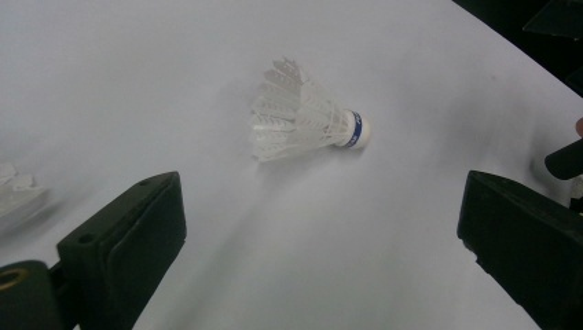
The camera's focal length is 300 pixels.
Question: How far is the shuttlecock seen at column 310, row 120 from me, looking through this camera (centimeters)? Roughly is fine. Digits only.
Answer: 17

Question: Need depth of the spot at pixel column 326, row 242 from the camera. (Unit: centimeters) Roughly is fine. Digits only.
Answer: 19

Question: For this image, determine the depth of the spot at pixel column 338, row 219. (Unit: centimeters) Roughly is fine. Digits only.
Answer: 20

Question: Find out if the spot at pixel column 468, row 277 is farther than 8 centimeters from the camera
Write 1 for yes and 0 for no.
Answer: 1

